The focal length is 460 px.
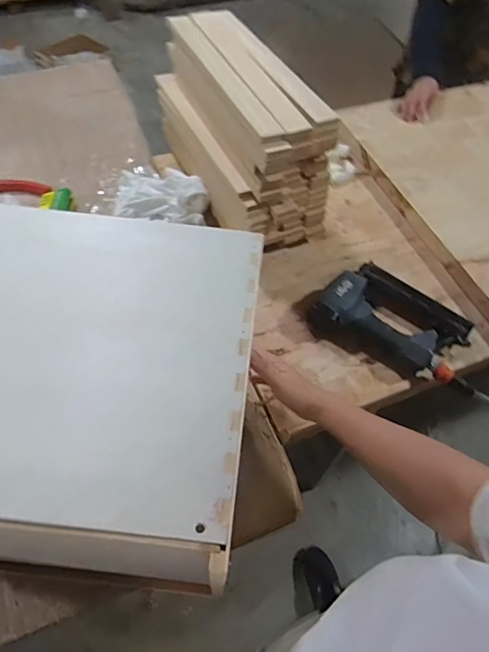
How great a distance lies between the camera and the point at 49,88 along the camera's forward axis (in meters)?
1.09

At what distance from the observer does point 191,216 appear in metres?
0.84

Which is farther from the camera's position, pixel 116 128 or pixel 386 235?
pixel 116 128

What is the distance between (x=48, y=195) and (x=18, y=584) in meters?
0.65

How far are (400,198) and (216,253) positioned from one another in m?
0.63

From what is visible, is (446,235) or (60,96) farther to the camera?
(60,96)

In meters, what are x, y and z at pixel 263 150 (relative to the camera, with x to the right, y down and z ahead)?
(0.027, -0.245, 0.638)

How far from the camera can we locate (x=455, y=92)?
110.7cm

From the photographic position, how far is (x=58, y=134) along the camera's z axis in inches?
39.72

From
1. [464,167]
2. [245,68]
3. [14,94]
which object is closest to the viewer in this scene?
[245,68]

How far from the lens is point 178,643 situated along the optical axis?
3.741ft

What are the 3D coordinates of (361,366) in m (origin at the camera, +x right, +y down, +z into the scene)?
(0.187, 0.065, 0.728)

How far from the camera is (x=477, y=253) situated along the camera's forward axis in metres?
0.85

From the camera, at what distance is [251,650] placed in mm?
1124

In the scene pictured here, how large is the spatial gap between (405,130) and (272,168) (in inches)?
20.65

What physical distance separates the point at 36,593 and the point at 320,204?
2.312 ft

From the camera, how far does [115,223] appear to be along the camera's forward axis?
424 millimetres

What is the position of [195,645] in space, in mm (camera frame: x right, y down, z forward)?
(-123, 798, 1143)

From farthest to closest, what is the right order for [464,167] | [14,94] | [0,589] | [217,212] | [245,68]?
[14,94] > [464,167] > [217,212] > [245,68] > [0,589]

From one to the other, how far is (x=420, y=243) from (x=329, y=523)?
86.1 cm

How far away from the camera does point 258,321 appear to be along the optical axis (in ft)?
2.50

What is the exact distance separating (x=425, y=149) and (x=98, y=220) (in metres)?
0.82

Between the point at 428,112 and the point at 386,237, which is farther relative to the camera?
the point at 428,112
